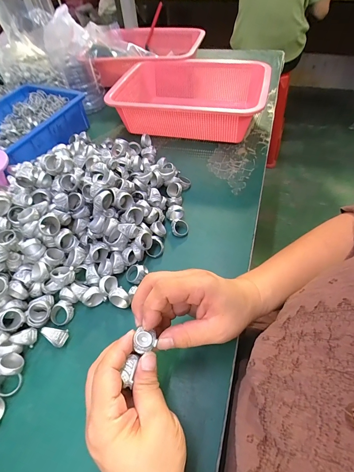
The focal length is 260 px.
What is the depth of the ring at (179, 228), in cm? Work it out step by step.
Edges: (179, 219), (179, 238)
Actual size ≈ 2.8 cm
Size in pixels = 238 - 219 = 19 px
Distance = focal length · actual size / size in pixels = 260 · 2.8 / 19 = 38.3 cm
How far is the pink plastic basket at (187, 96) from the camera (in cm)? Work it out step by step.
Edges: (104, 95), (265, 103)
Actual size ≈ 34.0 cm
Size in pixels = √((265 - 104)² + (103 - 95)²) = 161 px
Distance = focal length · actual size / size in pixels = 260 · 34.0 / 161 = 54.9 cm
